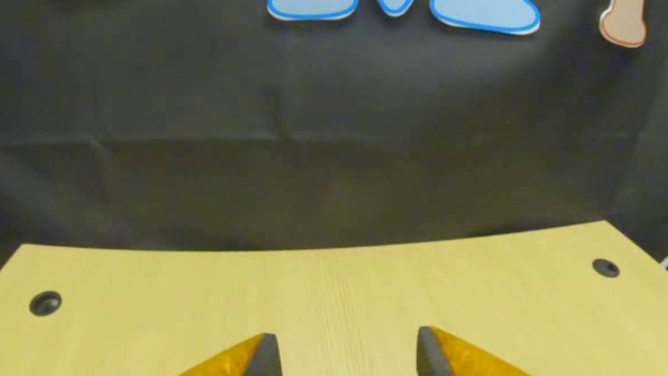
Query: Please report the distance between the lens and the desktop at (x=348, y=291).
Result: Around 47.9 centimetres
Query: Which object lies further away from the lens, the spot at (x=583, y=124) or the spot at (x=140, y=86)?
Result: The spot at (x=583, y=124)
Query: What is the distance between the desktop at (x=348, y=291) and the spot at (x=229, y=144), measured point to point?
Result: Around 30.0 centimetres
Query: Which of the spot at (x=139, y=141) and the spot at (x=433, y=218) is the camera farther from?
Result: The spot at (x=433, y=218)
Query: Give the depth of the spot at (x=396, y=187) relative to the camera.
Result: Around 58.0 centimetres
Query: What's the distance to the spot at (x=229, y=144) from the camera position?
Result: Around 52.4 centimetres
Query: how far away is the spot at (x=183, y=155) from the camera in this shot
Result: Around 52.6 centimetres
